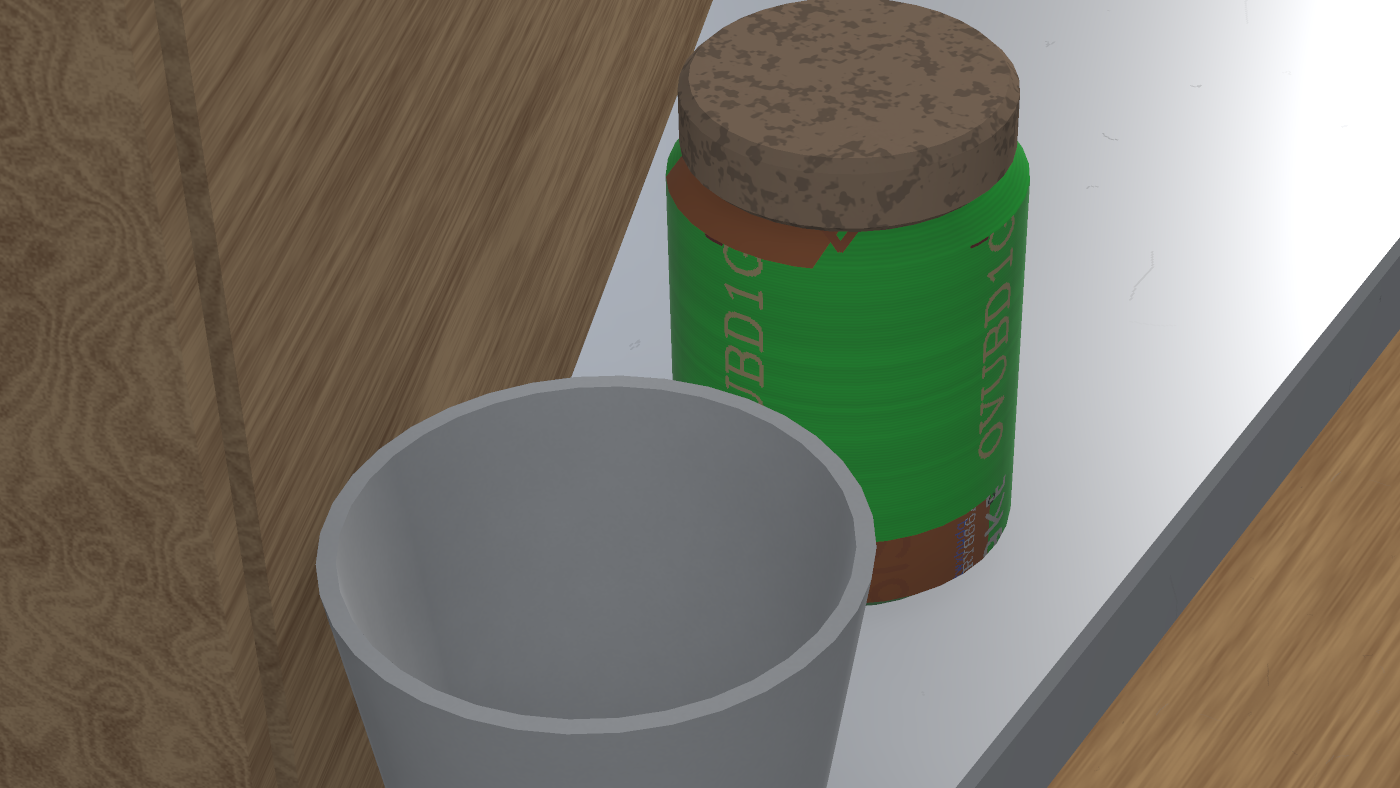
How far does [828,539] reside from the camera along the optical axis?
1.401 ft

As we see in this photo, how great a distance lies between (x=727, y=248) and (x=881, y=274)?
2.8 centimetres

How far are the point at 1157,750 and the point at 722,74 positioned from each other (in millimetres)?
1143

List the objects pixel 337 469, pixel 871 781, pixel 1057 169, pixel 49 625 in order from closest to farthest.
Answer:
pixel 49 625, pixel 337 469, pixel 871 781, pixel 1057 169

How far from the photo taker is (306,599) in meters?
0.41

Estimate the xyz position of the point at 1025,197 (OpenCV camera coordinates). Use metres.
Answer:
(0.059, -0.035, 0.493)

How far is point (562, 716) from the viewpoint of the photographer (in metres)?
0.47

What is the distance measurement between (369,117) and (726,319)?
0.305 ft

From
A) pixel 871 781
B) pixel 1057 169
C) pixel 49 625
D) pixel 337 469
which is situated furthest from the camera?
pixel 1057 169

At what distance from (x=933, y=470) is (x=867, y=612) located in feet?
0.12

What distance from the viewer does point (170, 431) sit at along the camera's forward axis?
0.37m

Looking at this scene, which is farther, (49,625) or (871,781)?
(871,781)

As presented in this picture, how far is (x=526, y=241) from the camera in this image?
538mm

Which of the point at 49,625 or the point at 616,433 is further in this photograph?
the point at 616,433

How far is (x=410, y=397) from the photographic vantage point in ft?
1.52

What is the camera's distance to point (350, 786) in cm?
44.8

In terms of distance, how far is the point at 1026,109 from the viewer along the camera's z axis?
678mm

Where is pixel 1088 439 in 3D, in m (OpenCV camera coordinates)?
(0.081, 0.009, 0.570)

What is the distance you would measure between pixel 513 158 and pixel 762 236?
2.53 inches

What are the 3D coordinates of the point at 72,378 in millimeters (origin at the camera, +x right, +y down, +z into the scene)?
(-84, -2, 368)

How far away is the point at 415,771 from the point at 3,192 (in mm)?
106

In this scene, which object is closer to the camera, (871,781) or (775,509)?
(775,509)

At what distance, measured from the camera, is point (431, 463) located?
0.44 m
